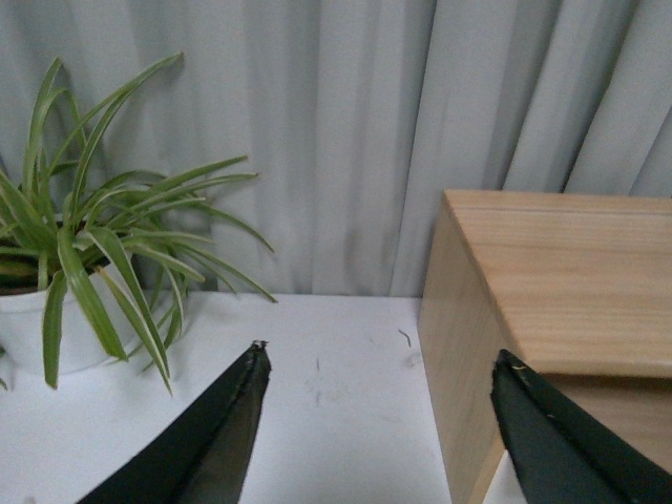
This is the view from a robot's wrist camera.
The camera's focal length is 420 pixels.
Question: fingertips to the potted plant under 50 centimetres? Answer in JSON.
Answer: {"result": true}

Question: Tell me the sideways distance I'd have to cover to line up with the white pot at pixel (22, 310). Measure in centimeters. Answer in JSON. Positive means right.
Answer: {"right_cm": -31.9}

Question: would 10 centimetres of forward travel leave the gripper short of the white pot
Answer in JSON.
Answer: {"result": true}

